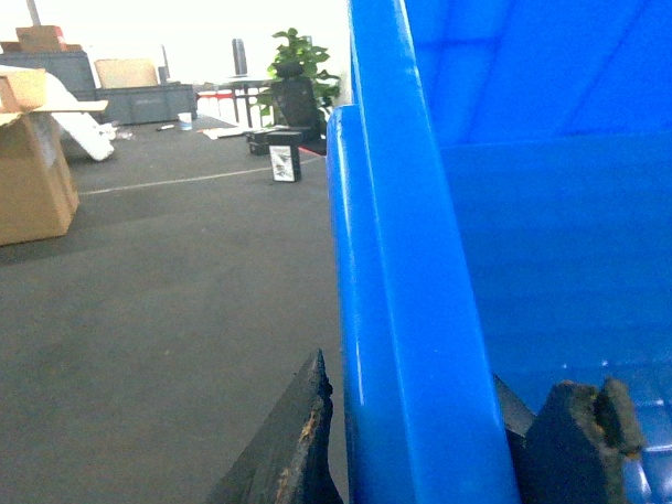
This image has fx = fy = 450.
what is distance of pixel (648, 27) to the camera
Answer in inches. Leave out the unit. 8.4
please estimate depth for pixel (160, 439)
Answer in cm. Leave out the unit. 43.5
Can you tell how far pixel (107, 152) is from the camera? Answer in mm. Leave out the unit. 1784
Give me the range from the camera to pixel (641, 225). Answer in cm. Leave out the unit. 25.7
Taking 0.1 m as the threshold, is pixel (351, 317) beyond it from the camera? no
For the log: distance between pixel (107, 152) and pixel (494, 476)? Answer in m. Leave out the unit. 2.000
